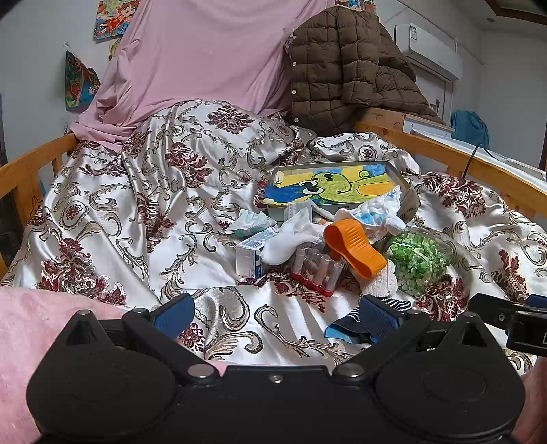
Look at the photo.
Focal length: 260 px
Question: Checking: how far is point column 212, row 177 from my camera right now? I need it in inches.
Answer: around 28 inches

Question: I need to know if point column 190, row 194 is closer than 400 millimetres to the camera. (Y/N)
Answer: N

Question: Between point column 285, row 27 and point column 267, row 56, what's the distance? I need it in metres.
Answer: around 0.23 metres

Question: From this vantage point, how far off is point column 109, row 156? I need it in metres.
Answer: around 0.69 metres

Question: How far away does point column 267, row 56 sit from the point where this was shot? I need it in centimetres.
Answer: around 115 centimetres

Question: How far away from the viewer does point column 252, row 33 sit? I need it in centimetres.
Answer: around 106 centimetres

